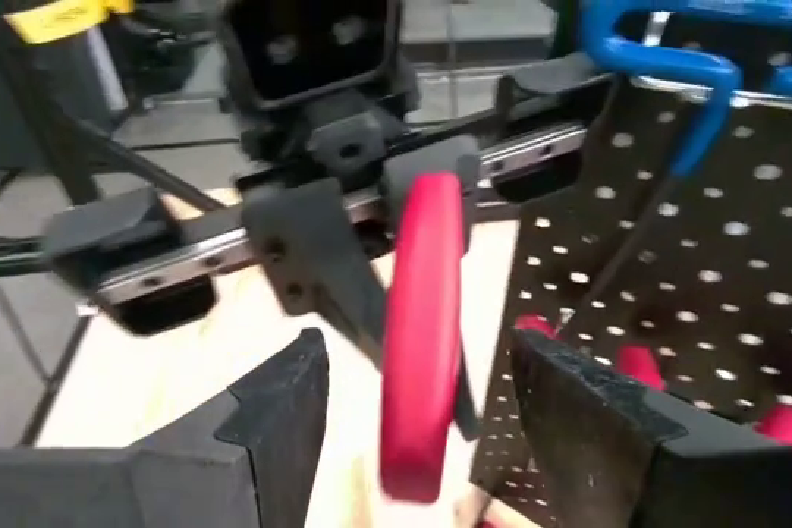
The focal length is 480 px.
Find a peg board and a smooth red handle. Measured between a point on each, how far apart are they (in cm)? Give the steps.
Peg board: pixel (722, 298), depth ≈ 20.6 cm
Smooth red handle: pixel (421, 323), depth ≈ 9.3 cm
Gap in the image plane ≈ 14.3 cm
Depth gap = 20.6 − 9.3 = 11.3 cm
Distance = √(gap in the image plane² + depth gap²) = √(14.3² + 11.3²) = 18.2 cm
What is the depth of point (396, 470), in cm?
8.6
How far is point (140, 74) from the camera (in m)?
3.20
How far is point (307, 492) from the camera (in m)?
0.09
